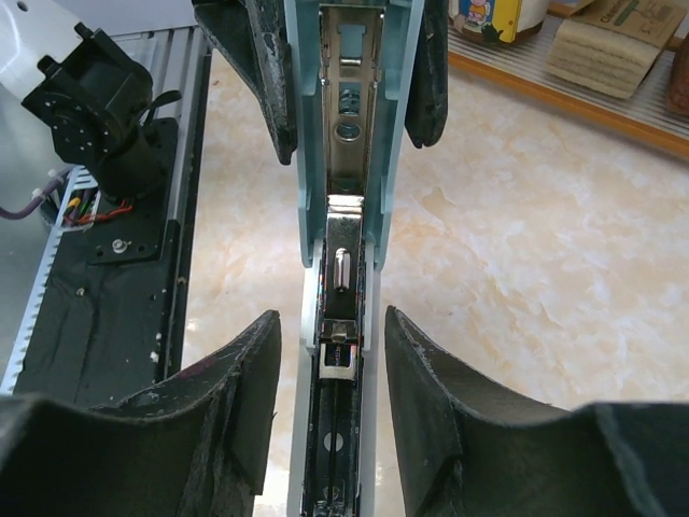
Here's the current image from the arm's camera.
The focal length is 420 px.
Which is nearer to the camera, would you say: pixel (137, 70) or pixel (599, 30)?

Pixel (137, 70).

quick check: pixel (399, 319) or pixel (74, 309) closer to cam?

Pixel (399, 319).

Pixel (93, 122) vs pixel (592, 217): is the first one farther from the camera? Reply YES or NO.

NO.

